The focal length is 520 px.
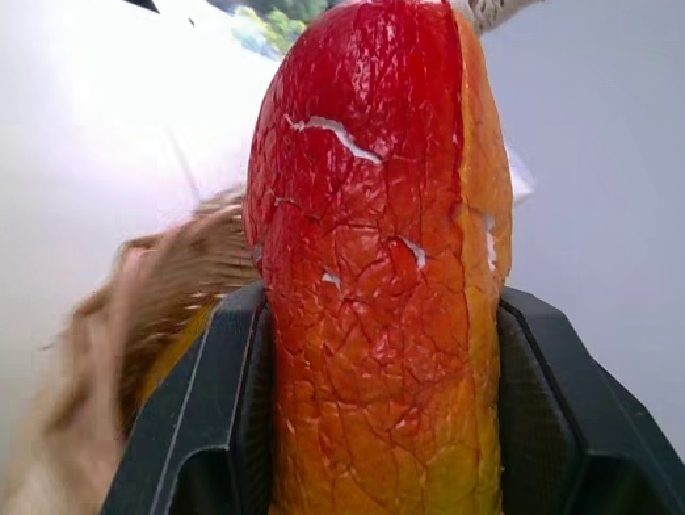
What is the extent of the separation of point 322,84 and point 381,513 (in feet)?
0.196

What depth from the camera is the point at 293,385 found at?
2.80 inches

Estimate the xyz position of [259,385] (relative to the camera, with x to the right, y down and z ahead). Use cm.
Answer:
(-1.1, 1.7, 6.9)

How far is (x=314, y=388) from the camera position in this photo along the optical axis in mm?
70

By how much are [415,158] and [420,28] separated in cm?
1.9

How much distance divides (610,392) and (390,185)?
0.124ft

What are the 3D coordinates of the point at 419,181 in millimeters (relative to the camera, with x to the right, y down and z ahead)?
(10, -10, 71)

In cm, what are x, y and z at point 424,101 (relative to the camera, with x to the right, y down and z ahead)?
(1.1, -2.1, 7.2)

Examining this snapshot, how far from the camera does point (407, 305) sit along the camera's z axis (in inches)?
2.70

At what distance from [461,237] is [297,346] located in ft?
0.088

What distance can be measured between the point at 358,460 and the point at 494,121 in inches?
2.02

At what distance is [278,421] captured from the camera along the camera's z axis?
0.072m

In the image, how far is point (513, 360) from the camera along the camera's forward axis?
7.2 cm

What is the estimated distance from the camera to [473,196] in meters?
0.071

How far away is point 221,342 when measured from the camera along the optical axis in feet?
0.236

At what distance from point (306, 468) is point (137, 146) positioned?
34.6 centimetres

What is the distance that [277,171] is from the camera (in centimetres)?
7.8

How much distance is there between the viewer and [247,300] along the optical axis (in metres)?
0.082
